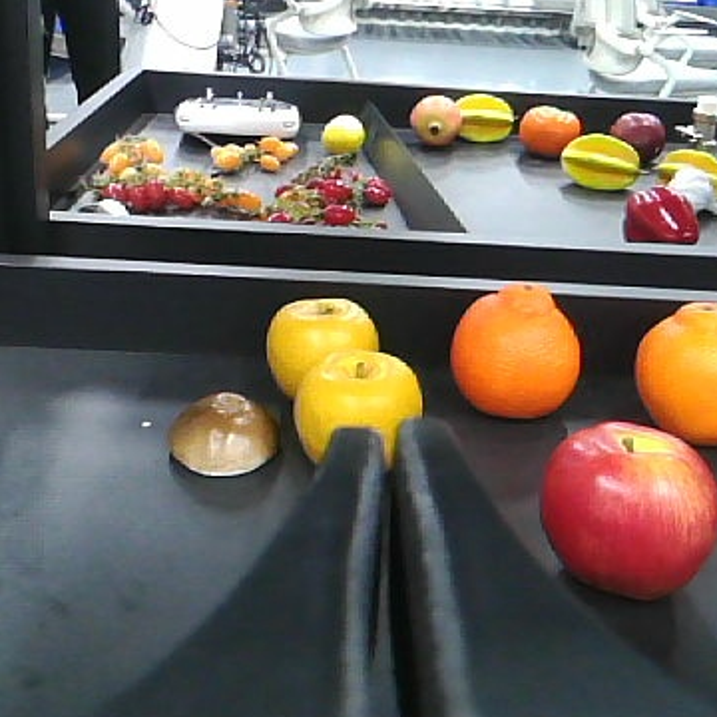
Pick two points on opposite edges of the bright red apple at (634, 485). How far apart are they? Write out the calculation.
Actual span ≈ 8.8 cm
Opposite edges: (609, 589), (649, 429)
Span in the image = √((649 − 609)² + (589 − 429)²) = 165 px
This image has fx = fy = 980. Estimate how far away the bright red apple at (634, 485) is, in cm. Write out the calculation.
Depth = focal length × actual span ÷ span in the image = 980 × 8.8 ÷ 165 = 52.3 cm
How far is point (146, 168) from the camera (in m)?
1.162
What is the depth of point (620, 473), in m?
0.513
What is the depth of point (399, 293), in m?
0.760
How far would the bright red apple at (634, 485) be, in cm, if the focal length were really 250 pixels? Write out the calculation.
Depth = focal length × actual span ÷ span in the image = 250 × 8.8 ÷ 165 = 13.3 cm
